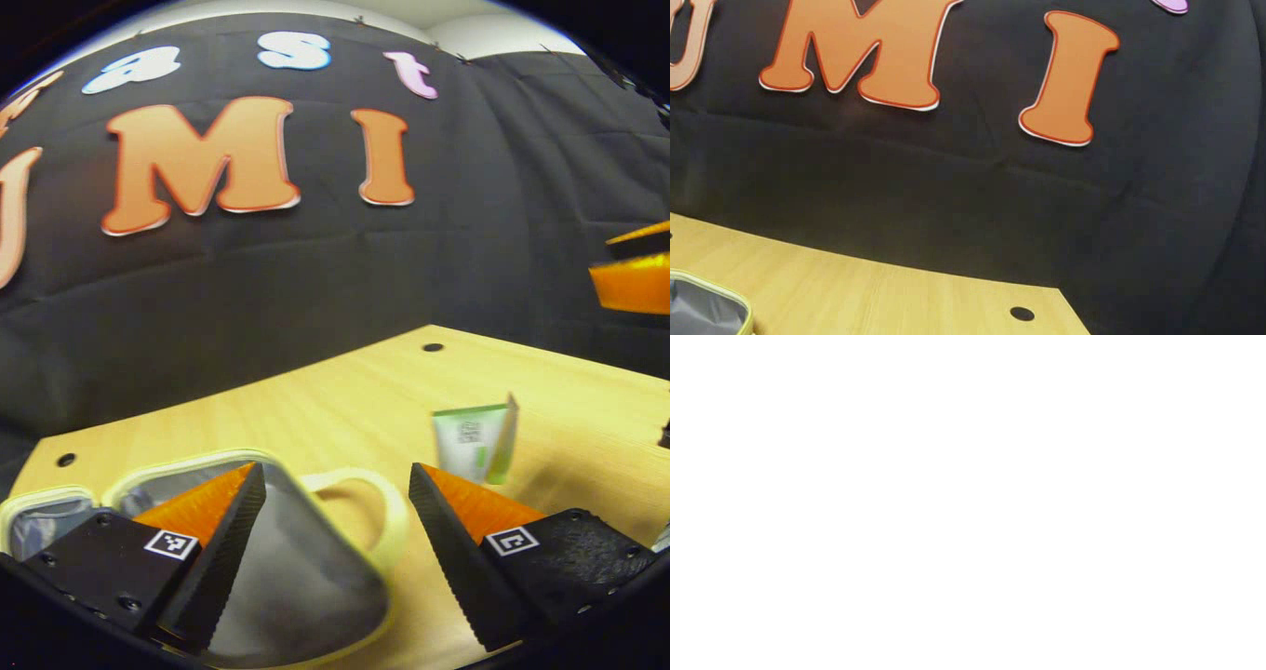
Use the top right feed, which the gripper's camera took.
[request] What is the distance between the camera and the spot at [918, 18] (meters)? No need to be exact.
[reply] I'd estimate 0.54 meters.
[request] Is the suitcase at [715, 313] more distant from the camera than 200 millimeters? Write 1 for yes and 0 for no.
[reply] 1
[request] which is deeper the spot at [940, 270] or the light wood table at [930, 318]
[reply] It's the spot at [940, 270].
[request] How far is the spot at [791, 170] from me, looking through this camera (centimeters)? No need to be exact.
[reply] 60 centimeters.
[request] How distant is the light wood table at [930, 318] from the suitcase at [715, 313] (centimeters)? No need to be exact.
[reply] approx 36 centimeters
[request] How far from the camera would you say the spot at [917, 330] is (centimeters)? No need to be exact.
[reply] It's 47 centimeters away.
